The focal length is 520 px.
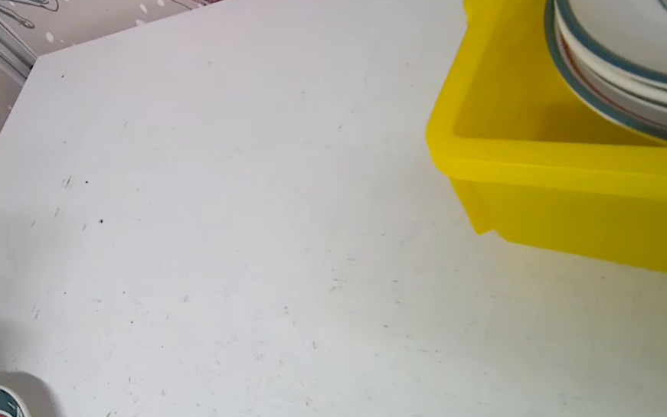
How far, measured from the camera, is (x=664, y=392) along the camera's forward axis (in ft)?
0.857

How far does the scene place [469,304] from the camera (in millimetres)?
310

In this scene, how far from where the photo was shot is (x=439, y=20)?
42.4cm

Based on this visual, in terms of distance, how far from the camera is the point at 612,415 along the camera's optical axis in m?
0.263

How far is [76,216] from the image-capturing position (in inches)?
19.68

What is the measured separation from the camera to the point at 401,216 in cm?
35.3

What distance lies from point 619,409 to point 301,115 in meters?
0.275

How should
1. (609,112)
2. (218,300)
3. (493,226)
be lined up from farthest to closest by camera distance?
(218,300) > (493,226) > (609,112)

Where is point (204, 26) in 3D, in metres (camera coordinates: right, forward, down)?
(-0.142, 0.560, -0.183)

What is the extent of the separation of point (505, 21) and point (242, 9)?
1.100ft

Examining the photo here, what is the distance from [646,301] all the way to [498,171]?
0.105 m

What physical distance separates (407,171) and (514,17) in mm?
111

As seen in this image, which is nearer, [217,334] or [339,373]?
[339,373]

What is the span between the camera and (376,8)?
458mm

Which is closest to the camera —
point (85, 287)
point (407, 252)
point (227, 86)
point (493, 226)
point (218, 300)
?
point (493, 226)

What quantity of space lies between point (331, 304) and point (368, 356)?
1.64 inches

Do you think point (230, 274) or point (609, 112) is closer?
point (609, 112)

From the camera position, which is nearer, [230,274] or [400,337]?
[400,337]

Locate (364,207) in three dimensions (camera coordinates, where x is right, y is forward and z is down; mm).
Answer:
(17, 368, 1)

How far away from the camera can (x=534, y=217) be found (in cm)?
27.6

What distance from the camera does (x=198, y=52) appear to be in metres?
0.542

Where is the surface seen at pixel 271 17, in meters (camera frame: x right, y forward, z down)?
(-0.065, 0.515, -0.170)

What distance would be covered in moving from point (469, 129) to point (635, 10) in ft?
0.299
